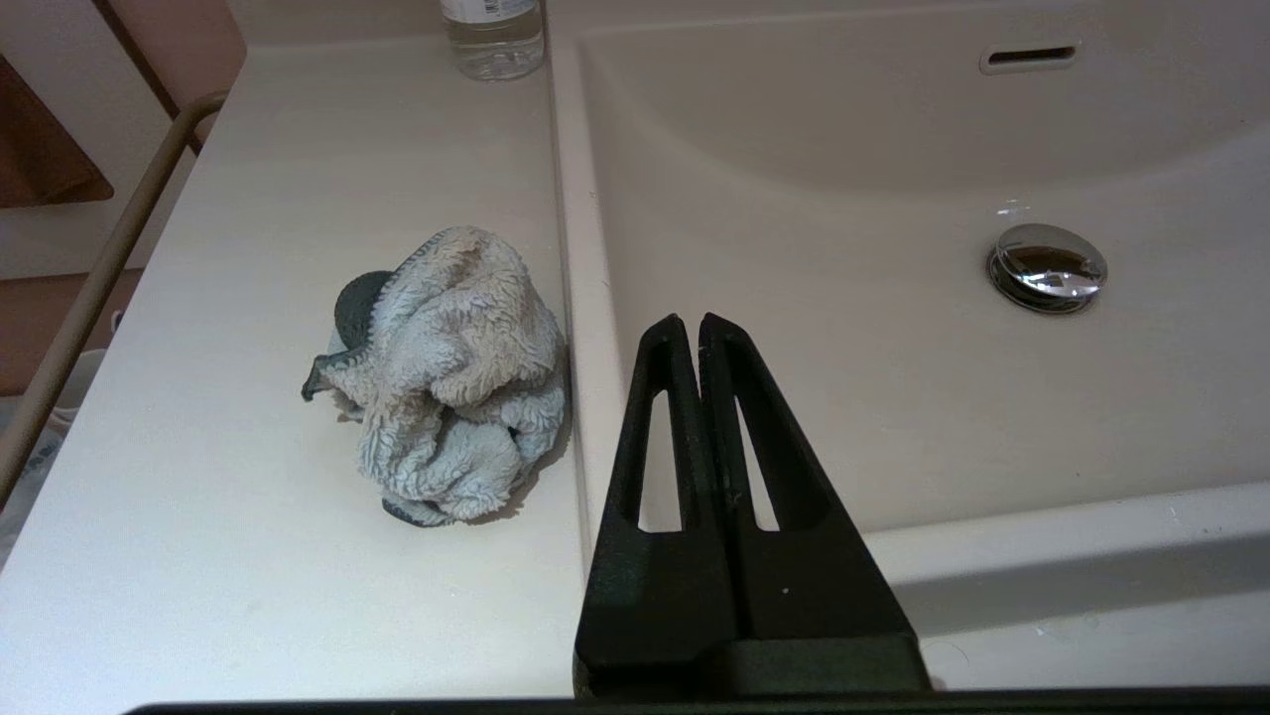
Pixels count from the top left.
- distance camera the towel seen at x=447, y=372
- 212 millimeters or so.
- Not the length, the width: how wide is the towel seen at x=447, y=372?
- roughly 80 millimeters
